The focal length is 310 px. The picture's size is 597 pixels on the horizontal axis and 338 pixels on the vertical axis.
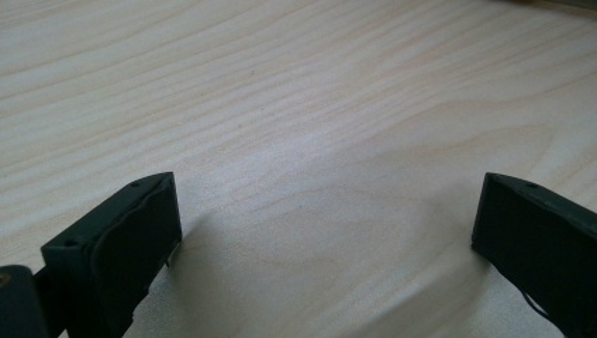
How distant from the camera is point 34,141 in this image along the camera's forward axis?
0.393 feet

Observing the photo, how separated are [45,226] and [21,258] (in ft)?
0.038

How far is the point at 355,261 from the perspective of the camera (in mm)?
95

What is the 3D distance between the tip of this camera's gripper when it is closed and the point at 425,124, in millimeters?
46

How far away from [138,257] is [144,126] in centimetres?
6.9

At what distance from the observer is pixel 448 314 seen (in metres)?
0.088

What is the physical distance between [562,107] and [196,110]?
145mm

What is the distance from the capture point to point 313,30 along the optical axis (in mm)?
142

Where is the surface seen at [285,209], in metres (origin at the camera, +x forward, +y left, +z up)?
(0.104, 0.005, -0.013)

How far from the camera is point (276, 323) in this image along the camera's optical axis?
88 millimetres

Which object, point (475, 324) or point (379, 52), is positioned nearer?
point (475, 324)

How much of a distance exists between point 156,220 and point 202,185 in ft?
0.110

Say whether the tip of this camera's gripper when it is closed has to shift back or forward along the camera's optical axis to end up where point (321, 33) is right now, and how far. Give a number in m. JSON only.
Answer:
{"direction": "forward", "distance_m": 0.028}

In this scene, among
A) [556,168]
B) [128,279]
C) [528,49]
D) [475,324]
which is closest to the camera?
[128,279]

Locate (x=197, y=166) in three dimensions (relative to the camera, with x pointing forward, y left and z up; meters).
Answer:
(0.112, 0.037, 0.001)

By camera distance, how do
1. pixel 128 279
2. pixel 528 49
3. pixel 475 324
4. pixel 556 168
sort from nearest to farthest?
pixel 128 279 < pixel 475 324 < pixel 556 168 < pixel 528 49

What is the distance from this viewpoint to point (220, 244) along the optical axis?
99 millimetres

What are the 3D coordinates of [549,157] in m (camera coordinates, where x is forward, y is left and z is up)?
(0.109, -0.091, 0.004)

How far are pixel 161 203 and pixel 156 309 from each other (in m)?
0.036

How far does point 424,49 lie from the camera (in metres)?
0.135

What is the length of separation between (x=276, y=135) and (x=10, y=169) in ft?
0.332

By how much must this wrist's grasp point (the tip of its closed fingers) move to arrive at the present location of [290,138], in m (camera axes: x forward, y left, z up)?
(0.003, 0.013, 0.019)

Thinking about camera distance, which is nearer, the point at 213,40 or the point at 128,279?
the point at 128,279

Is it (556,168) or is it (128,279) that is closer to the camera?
(128,279)

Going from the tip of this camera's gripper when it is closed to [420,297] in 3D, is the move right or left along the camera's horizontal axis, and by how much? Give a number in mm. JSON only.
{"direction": "right", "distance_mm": 27}

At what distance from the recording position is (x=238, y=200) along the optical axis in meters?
0.106

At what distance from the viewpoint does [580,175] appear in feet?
0.348
